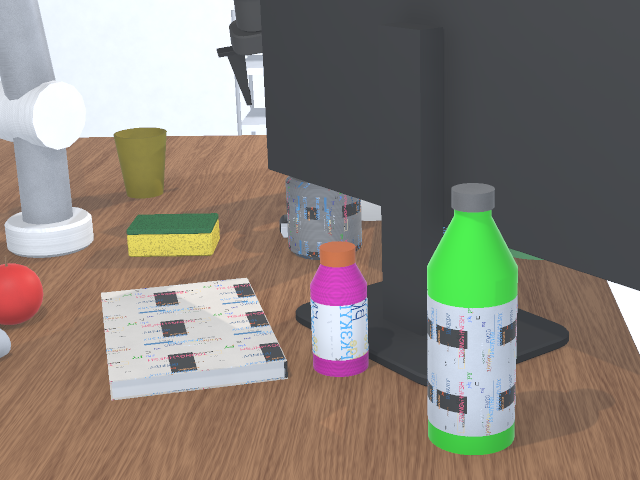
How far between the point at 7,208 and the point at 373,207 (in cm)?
49.3

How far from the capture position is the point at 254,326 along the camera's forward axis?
3.318 ft

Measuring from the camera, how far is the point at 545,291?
44.12 inches

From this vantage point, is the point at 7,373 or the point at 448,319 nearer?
the point at 448,319

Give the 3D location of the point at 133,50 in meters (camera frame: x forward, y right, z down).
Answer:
(4.111, -0.685, -0.696)

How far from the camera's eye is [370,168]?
3.449ft

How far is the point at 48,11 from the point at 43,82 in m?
3.011

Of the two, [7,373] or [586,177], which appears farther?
[7,373]

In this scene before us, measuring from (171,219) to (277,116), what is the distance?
0.208 meters

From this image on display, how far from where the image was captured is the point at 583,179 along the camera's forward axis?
2.746 feet

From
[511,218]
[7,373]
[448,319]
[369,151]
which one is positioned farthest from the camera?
[369,151]

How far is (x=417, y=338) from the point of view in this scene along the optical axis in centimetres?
99.1

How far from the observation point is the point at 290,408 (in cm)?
89.0

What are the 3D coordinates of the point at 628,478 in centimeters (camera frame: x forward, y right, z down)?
(77.0, 21.2, 16.4)

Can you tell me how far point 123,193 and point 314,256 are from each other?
413 mm

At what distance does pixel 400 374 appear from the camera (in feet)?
3.091

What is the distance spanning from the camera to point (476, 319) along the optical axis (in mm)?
776
